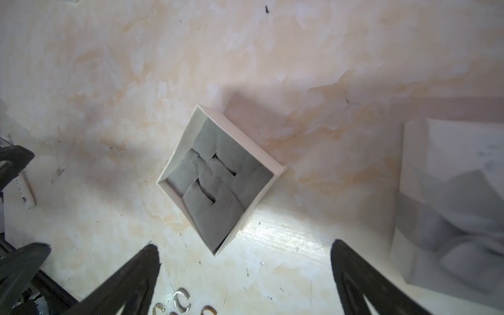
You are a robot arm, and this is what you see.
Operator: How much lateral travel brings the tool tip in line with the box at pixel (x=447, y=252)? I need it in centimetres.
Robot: About 8.7 centimetres right, I think.
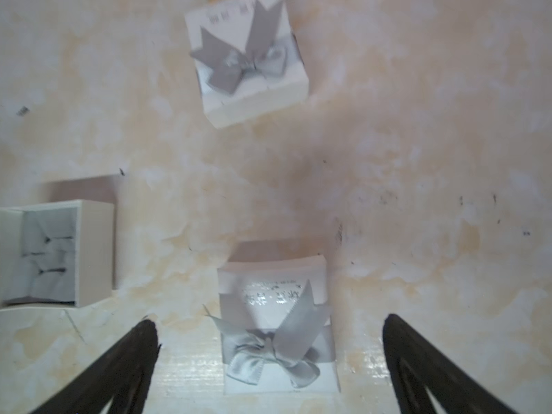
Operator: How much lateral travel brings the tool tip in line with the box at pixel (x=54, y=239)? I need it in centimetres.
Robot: About 19.8 centimetres left, I think.
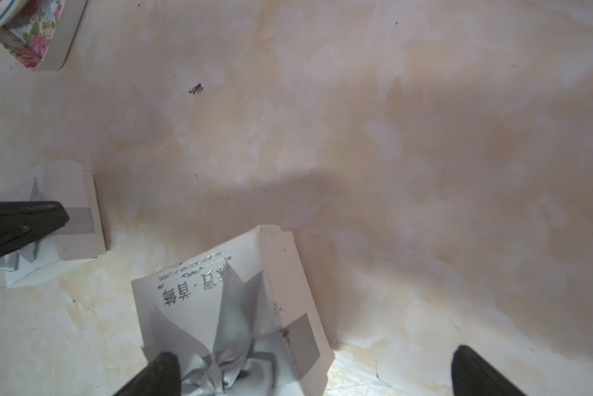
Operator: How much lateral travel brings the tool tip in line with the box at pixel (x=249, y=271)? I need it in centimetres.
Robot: About 3.0 centimetres left, I think.
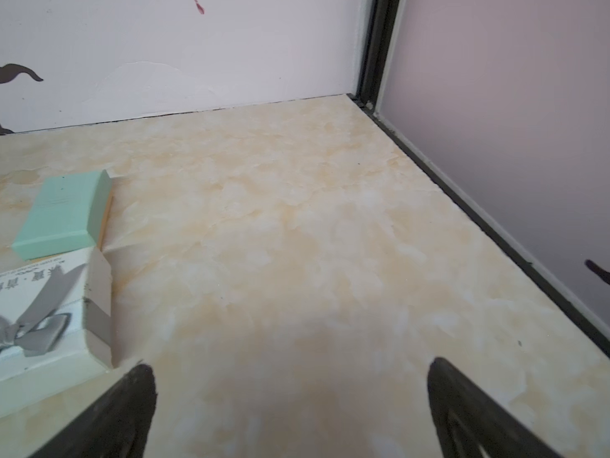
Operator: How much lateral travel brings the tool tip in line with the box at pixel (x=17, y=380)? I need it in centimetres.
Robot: About 14.0 centimetres left, I think.
